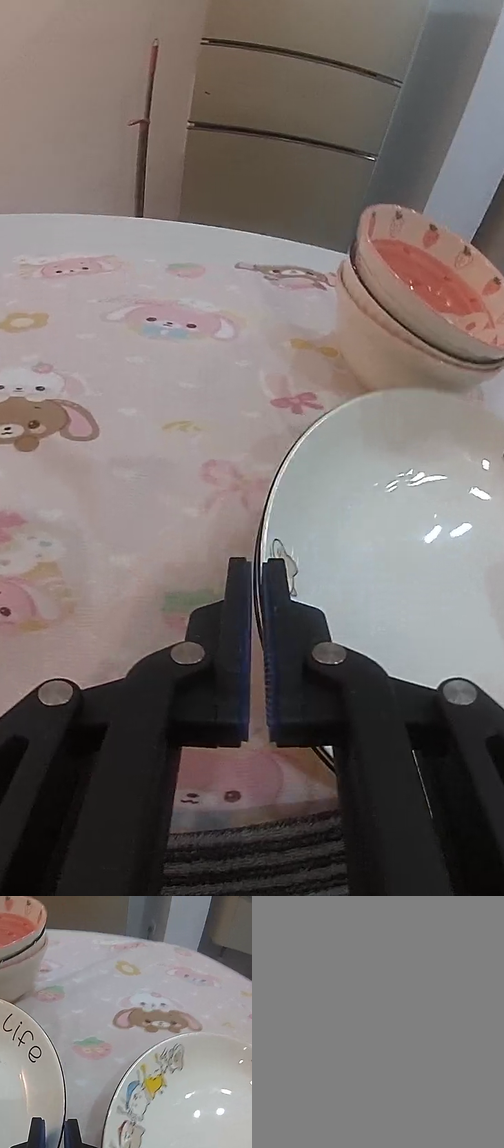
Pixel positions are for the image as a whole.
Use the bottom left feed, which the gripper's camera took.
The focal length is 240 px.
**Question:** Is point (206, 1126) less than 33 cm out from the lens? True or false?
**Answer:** true

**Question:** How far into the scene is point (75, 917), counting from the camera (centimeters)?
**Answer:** 111.5 cm

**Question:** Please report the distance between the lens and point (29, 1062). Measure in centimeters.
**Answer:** 15.4 cm

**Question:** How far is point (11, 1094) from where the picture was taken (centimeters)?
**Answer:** 14.6 cm

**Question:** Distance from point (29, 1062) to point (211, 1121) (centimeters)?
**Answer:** 15.2 cm

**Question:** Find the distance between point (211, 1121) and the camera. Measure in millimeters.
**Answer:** 181 mm

